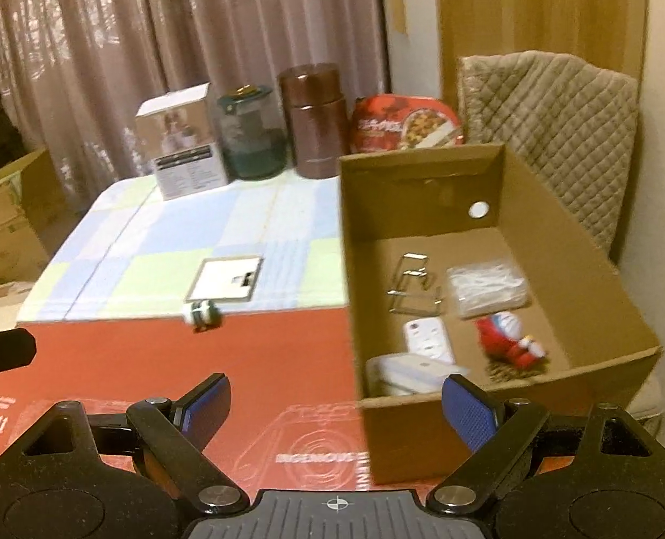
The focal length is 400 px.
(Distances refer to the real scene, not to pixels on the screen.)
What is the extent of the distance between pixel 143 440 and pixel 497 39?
0.82m

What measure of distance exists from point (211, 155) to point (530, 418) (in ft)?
2.31

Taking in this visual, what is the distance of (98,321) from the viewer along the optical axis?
0.49m

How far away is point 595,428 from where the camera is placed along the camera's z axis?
6.9 centimetres

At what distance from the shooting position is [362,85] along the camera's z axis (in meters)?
1.49

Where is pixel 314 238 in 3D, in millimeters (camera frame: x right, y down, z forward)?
(-25, -43, 566)

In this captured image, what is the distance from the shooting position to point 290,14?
1.27m

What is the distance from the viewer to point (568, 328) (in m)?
0.35

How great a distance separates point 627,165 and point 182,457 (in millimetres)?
961

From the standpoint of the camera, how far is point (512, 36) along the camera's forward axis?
2.053 feet

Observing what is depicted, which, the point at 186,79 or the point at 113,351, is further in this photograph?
the point at 186,79

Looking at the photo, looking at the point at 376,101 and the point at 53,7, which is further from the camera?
the point at 53,7

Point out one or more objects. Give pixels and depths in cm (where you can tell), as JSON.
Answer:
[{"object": "red-and-white figurine", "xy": [509, 342], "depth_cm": 33.9}, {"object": "clear plastic bag", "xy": [486, 285]}, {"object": "white phone-like case", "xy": [427, 339], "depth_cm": 38.8}, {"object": "bent wire stand", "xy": [413, 288]}]

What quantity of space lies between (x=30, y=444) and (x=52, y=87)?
196.2cm

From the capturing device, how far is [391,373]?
32.0 cm

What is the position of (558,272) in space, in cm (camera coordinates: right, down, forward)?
(22.6, 0.1, 36.0)

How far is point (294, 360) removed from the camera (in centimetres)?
40.8

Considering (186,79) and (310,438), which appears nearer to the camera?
(310,438)
